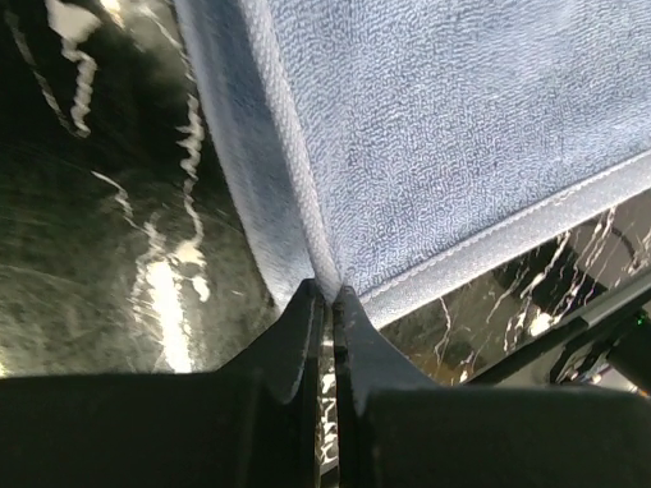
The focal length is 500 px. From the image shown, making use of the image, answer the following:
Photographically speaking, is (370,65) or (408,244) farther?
(408,244)

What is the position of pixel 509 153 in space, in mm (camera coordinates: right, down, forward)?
(68, -33, 181)

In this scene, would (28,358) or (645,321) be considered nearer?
(28,358)

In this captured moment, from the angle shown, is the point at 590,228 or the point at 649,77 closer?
the point at 649,77

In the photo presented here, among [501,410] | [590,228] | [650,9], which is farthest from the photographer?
[590,228]

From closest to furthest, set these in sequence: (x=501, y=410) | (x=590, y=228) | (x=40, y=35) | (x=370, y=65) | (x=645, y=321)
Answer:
1. (x=501, y=410)
2. (x=40, y=35)
3. (x=370, y=65)
4. (x=590, y=228)
5. (x=645, y=321)

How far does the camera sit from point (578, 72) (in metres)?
0.180

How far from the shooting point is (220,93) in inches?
4.87

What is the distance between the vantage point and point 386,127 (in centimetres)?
15.1

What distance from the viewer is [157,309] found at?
0.157 m

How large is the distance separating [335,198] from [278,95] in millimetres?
45

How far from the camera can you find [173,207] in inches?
5.43

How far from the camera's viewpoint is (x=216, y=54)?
11.7 centimetres

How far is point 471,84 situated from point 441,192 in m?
0.037

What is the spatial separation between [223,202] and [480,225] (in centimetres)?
9.9

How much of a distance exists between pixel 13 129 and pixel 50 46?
20mm

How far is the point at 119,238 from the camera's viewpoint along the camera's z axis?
0.440ft

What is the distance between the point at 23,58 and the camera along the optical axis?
0.323 feet

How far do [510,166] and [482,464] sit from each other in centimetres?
16.9

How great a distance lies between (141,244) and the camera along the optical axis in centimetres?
13.9

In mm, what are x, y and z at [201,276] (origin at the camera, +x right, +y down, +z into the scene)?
(-39, 10, 159)

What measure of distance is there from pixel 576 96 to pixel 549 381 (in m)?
0.369

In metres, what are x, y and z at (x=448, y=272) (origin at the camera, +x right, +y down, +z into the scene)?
(0.046, 0.011, 0.185)
